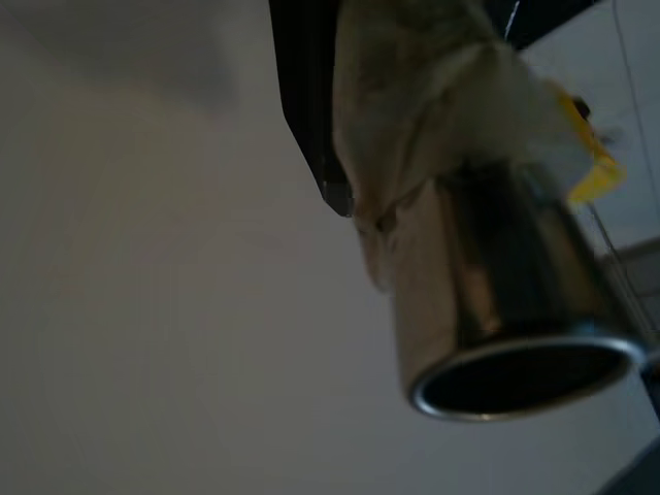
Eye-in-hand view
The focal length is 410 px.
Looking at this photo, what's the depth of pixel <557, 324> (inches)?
Its depth is about 1.9 in.

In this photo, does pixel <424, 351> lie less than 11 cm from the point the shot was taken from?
Yep.

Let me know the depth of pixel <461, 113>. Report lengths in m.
The camera is 0.061 m from pixel <461, 113>.

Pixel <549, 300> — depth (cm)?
Maybe 4.9 cm.

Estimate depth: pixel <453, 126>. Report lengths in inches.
Around 2.4 in.

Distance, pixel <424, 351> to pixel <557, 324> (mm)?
Around 16 mm, point to point.

